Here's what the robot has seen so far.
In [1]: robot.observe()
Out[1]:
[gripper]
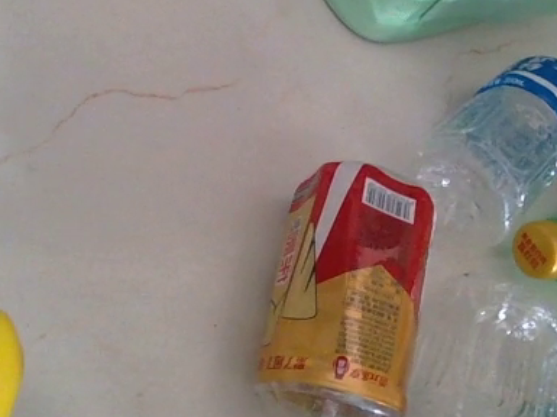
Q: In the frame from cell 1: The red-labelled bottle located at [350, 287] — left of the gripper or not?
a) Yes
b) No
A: b) No
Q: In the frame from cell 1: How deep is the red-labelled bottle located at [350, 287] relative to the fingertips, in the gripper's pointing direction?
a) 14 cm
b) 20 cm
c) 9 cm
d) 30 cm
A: c) 9 cm
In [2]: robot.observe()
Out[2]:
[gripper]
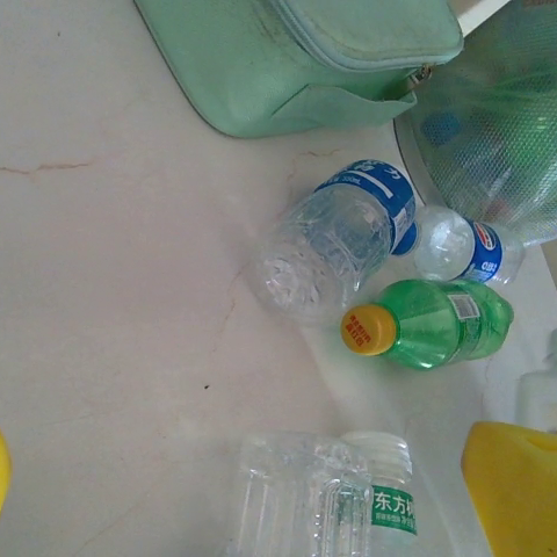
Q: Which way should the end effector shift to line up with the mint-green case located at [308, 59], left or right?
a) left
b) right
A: b) right
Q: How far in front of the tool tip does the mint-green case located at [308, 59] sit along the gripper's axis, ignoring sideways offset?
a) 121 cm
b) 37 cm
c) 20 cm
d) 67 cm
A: c) 20 cm
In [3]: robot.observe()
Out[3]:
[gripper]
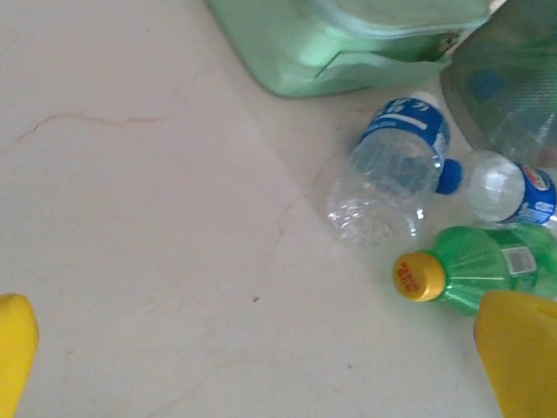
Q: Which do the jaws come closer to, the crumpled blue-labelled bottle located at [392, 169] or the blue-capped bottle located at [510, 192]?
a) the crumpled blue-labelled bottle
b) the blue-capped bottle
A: a) the crumpled blue-labelled bottle
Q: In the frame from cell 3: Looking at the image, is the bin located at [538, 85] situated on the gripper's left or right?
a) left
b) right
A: b) right
